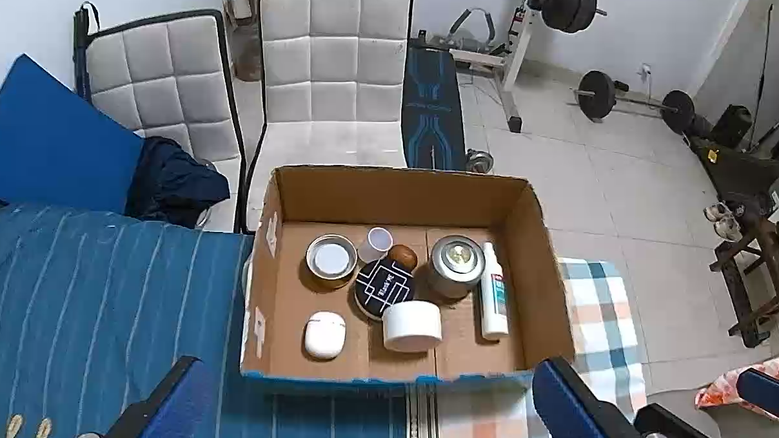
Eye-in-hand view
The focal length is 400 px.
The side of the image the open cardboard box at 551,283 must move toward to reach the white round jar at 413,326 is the left.
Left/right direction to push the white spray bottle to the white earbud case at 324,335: left.
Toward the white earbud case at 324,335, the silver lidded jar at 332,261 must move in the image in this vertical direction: down.
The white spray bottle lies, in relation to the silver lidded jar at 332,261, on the right side of it in the image.
